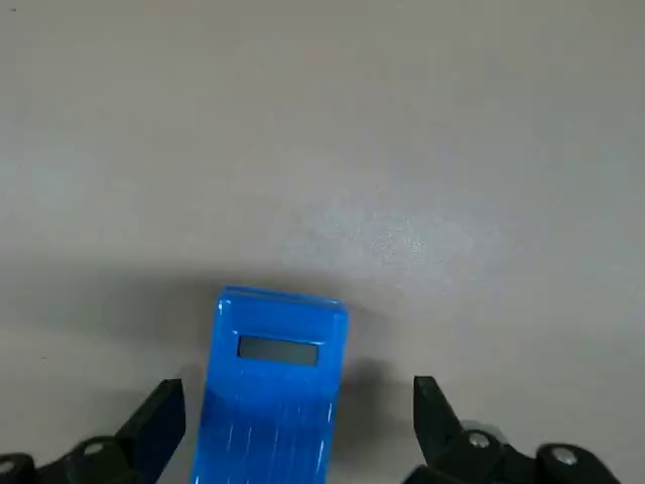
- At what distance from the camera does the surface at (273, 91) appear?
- 185 millimetres
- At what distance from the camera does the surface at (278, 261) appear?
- 180 millimetres
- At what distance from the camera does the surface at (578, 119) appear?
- 189 millimetres
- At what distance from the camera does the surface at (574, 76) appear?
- 190 millimetres
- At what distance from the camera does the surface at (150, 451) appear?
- 114 millimetres
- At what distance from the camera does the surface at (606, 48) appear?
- 192 millimetres
